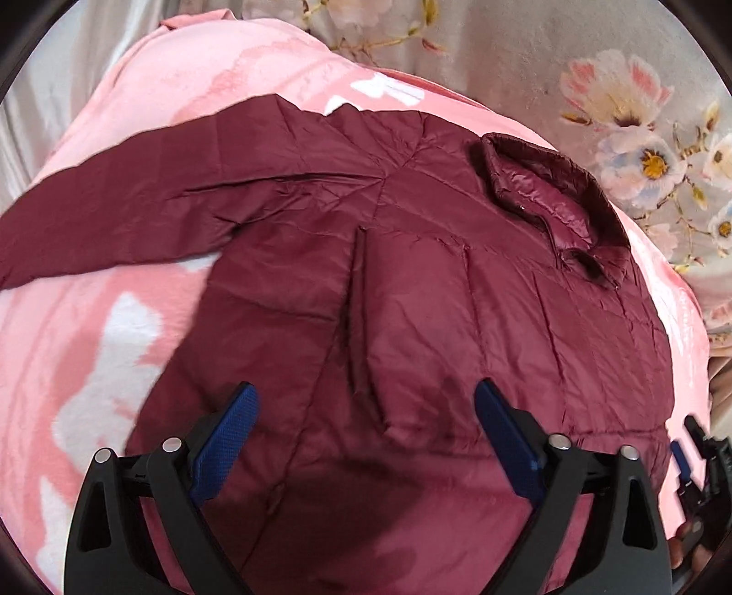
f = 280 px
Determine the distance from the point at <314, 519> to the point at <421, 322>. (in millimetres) 108 mm.
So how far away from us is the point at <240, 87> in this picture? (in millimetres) 210 mm.
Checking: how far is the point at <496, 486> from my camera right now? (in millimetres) 123 mm.
